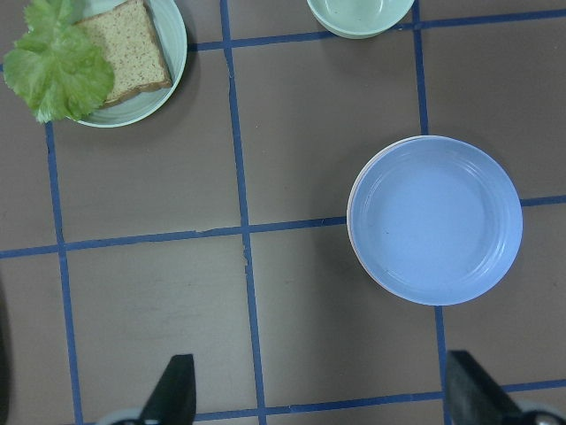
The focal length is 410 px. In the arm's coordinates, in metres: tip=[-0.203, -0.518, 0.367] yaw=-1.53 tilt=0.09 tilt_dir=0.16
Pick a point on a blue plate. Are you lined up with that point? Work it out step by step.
Blue plate: pixel (435, 217)
Spot straight below the gripper: (298, 254)
Gap right in the picture ≈ 0.178 m
Gap up in the picture ≈ 0.046 m
Picture right, in the arm's axes = (cos(yaw), sin(yaw)) = (cos(-1.53), sin(-1.53)) = (0.041, -0.999)
Picture up, in the arm's axes = (-sin(yaw), cos(yaw)) = (0.999, 0.041)
Move = gap right · picture right + gap up · picture up = 0.178 · (0.041, -0.999) + 0.046 · (0.999, 0.041) = (0.053, -0.176) m
Goal = tip + move = (-0.203, -0.518) + (0.053, -0.176) = (-0.150, -0.694) m
Distance to move = √(0.053² + (-0.176)²) = 0.184 m
Lined up (within 0.02 m)? 0.184 ≥ 0.02, so no
